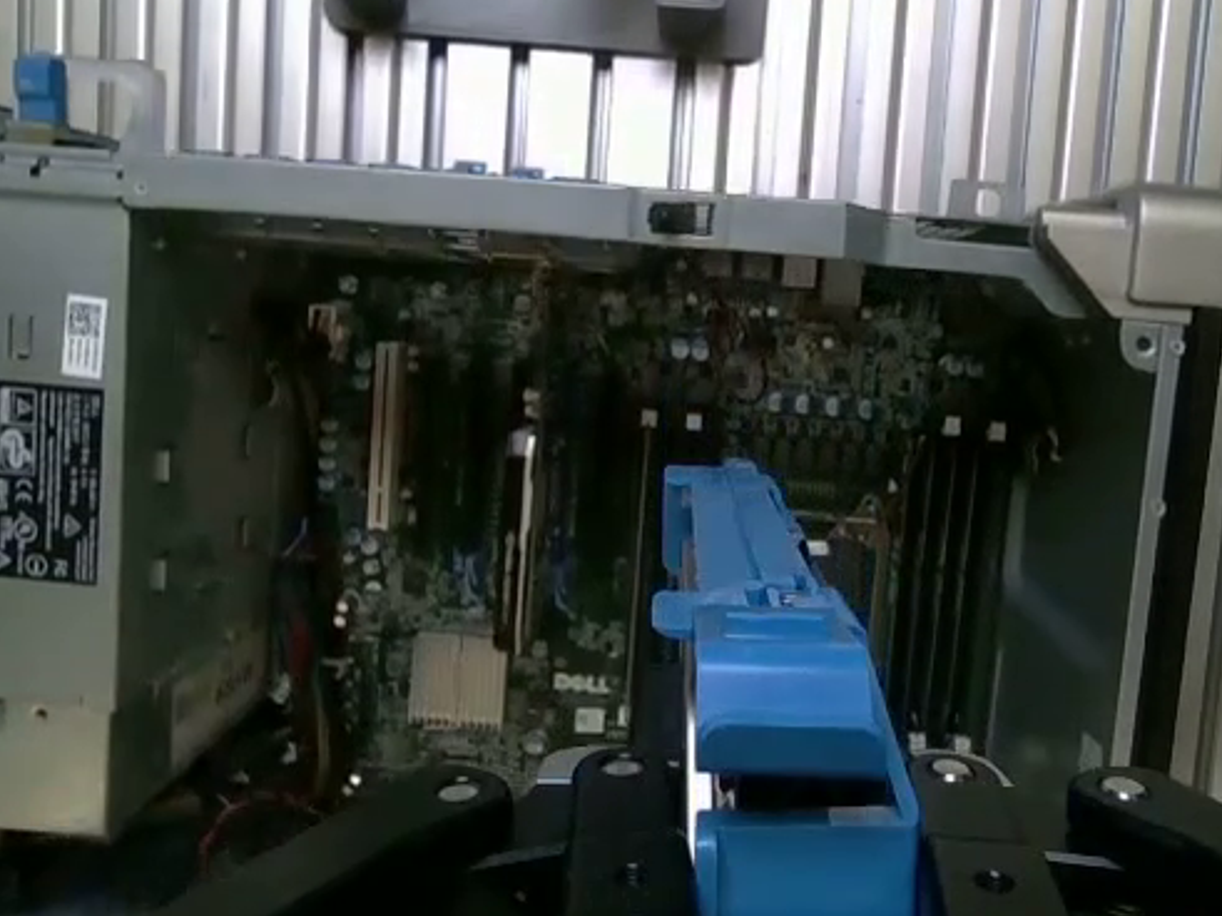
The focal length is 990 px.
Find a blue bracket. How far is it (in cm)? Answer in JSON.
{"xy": [807, 887], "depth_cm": 9.7}
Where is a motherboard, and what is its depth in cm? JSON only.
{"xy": [454, 451], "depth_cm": 46.2}
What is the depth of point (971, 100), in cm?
46.3
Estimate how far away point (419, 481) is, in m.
0.463
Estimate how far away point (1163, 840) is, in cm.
10.1
